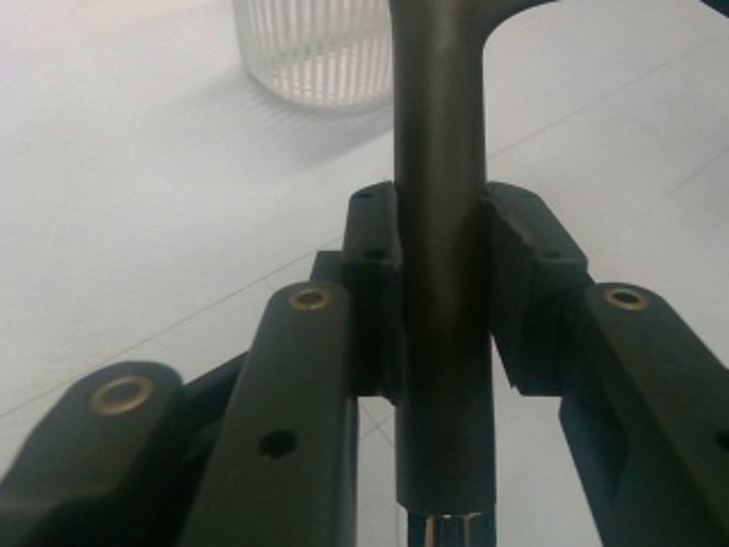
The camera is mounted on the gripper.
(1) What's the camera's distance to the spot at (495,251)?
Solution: The spot at (495,251) sits about 95 mm away.
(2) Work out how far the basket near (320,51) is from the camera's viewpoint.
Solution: That's 285 mm.
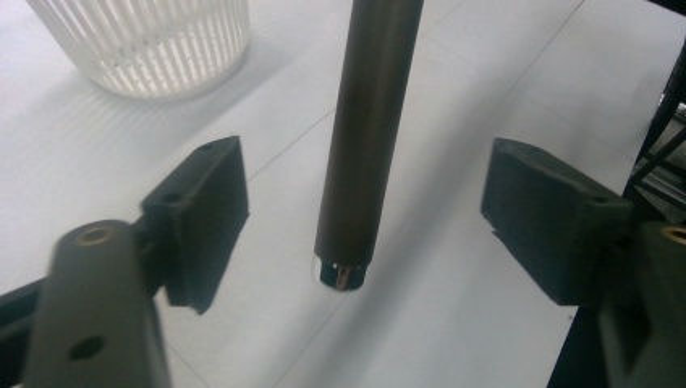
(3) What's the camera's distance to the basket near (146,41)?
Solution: The basket near (146,41) sits about 200 mm away.
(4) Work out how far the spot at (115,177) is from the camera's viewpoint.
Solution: That's 212 mm.
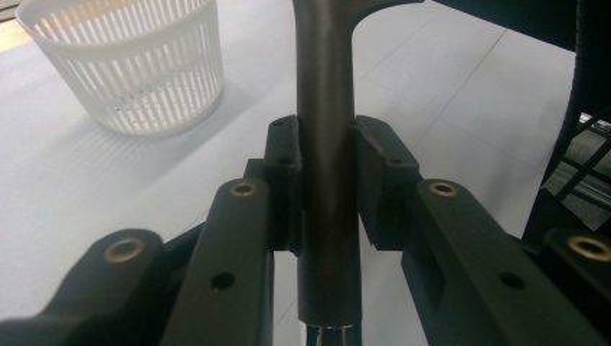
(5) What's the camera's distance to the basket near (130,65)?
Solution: The basket near (130,65) sits about 210 mm away.
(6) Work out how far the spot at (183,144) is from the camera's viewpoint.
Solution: That's 271 mm.
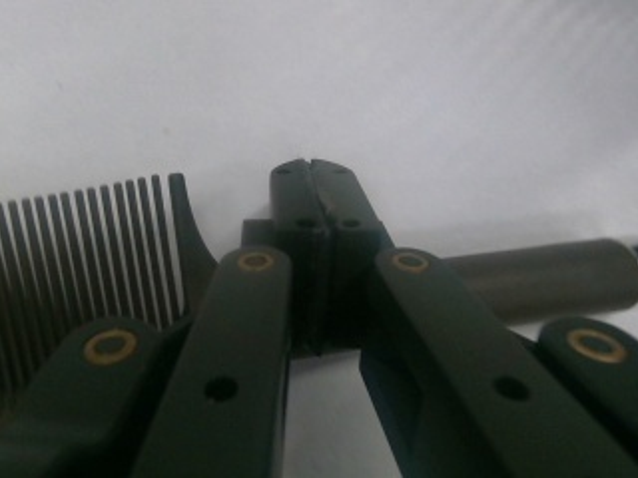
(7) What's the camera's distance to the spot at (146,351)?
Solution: The spot at (146,351) sits about 59 mm away.
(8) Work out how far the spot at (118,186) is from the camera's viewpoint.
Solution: That's 103 mm.
